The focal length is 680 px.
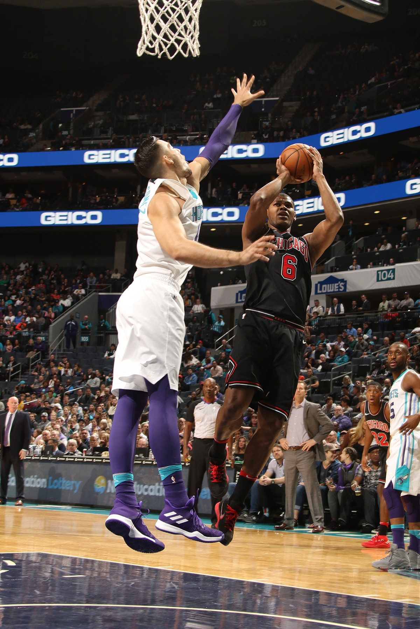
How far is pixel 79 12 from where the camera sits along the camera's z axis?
3688 cm

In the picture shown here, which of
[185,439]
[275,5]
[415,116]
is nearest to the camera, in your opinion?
[185,439]

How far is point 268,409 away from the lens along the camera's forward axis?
4.13m

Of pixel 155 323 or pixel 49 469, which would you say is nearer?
pixel 155 323

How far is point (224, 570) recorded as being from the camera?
6.00 meters

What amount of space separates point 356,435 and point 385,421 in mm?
1959

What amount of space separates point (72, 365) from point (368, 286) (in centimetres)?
1036

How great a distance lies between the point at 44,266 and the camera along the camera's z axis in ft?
105

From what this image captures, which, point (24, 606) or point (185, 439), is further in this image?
point (185, 439)

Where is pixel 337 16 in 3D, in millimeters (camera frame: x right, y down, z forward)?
(6247, -14627, 33375)

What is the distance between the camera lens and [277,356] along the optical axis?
412 cm

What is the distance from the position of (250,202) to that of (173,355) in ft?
3.75

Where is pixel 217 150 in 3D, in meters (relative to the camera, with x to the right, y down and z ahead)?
(0.05, -1.04, 4.33)

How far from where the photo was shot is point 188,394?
17.5 m

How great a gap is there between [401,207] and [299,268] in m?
23.5

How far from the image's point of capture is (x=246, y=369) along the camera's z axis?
406 cm

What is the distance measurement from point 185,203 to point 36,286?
26.8m

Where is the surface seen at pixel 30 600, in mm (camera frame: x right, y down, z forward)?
(-1131, 1811, 4305)

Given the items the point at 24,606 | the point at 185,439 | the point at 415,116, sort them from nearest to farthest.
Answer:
the point at 24,606 < the point at 185,439 < the point at 415,116

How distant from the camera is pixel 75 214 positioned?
97.7ft

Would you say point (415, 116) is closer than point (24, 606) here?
No

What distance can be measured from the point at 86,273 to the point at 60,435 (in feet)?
56.6

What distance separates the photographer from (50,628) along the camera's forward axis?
3.62 metres
